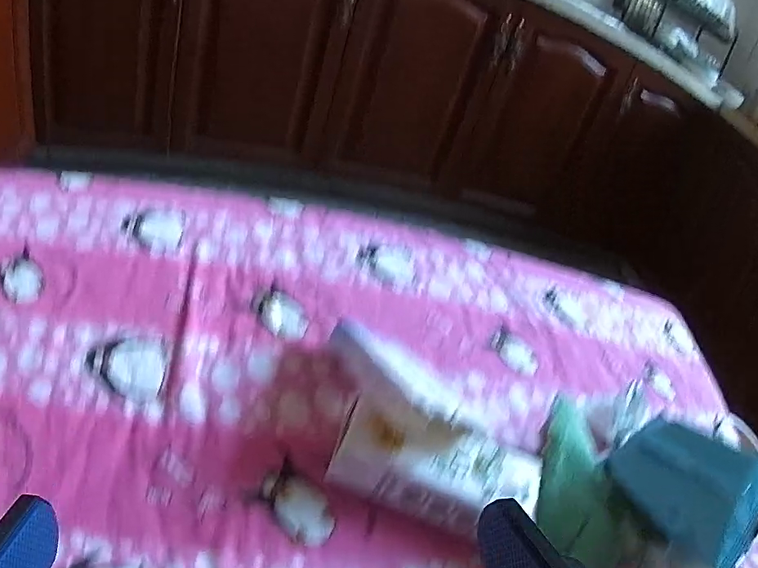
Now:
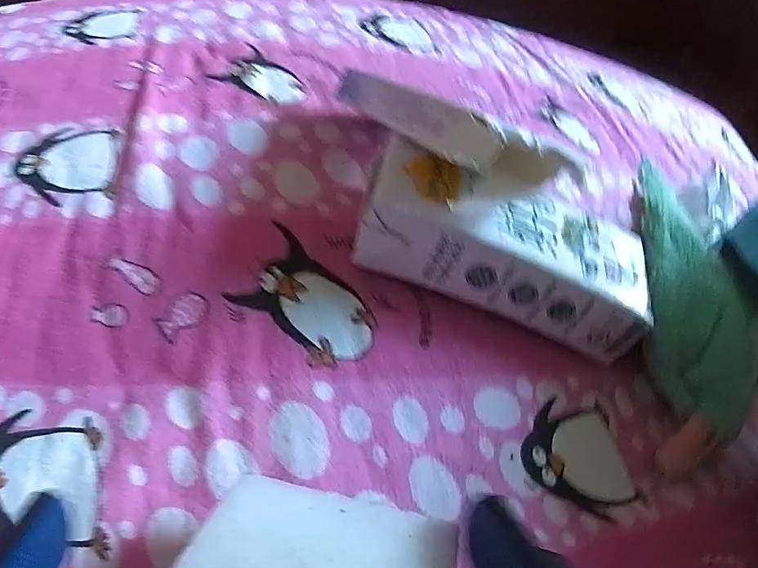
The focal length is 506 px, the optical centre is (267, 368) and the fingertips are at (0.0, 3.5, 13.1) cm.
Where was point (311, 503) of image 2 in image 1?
out of view
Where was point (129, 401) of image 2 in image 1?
[171, 555]
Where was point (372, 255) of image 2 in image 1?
[339, 474]
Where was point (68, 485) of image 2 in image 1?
out of view
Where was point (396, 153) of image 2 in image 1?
[364, 406]
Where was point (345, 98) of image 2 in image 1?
[336, 347]
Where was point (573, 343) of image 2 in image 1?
[474, 540]
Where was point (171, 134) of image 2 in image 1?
[206, 356]
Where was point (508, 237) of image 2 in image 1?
[430, 473]
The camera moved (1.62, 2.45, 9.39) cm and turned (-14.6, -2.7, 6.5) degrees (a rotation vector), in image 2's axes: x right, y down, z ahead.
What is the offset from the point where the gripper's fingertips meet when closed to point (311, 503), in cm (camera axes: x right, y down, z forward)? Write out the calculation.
Same point in image 1: out of view, so can't triangulate
Depth by eye ~ 11.5 cm
Right of the camera = (x - centre x) * depth / focal length = (311 - 267) * 11.5 / 506 = 1.0 cm
Down from the camera = (y - centre y) * depth / focal length = (503 - 368) * 11.5 / 506 = 3.1 cm
Offset = (right, down, depth) - fingertips = (1.0, 3.1, 11.5) - (0.0, 3.5, 13.1) = (1.0, -0.4, -1.6) cm
If I closed now, would that point be between the fingertips? yes
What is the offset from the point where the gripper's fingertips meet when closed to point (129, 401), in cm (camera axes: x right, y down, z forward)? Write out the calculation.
Same point in image 1: (171, 555)
Lens distortion: small
Without the rotation = (171, 555) rotated by (14.6, 2.7, -6.5) degrees = (214, 425)
Shift in x = 214 - 129 = 85 px
Pixels from centre = 214 - 267 = -53 px
Depth = (focal length * move right - pixels from centre * move ahead) / shift = (506 * 1.62 - (-53) * 9.39) / 85 = (819.72 - (-497.67)) / 85 = 1317.39 / 85 = 15.5 cm
Right of the camera ~ -4.4 cm
Down from the camera ~ 1.0 cm
Offset = (right, down, depth) - fingertips = (-4.4, 1.0, 15.5) - (0.0, 3.5, 13.1) = (-4.4, -2.5, 2.4) cm
If I closed now, would that point be between the fingertips? no
